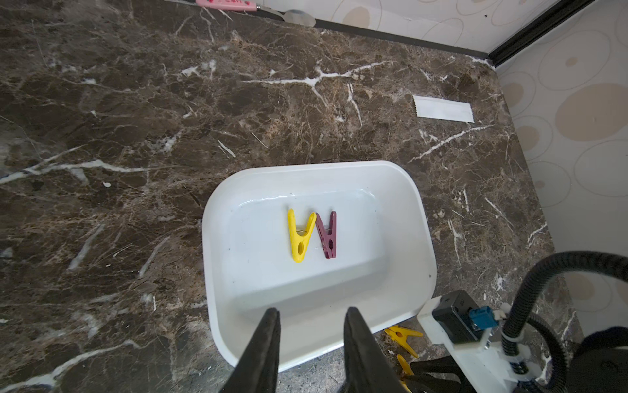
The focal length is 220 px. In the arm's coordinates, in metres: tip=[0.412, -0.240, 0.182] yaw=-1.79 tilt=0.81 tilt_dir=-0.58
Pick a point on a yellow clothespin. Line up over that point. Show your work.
Yellow clothespin: pixel (300, 238)
Spot straight below the gripper: (258, 286)
Error right in the picture ≈ 0.044 m
Error up in the picture ≈ 0.050 m
Picture right, in the arm's axes = (cos(yaw), sin(yaw)) = (cos(-1.79), sin(-1.79)) = (-0.217, -0.976)
Picture up, in the arm's axes = (-sin(yaw), cos(yaw)) = (0.976, -0.217)
Move = error right * picture right + error up * picture up = 0.044 * (-0.217, -0.976) + 0.050 * (0.976, -0.217) = (0.039, -0.054) m
New position = tip + move = (0.412, -0.240) + (0.039, -0.054) = (0.451, -0.294) m
Distance to move = sqrt(0.039^2 + (-0.054)^2) = 0.067 m
Lined up before the move (within 0.02 m)? 0.067 >= 0.02, so no
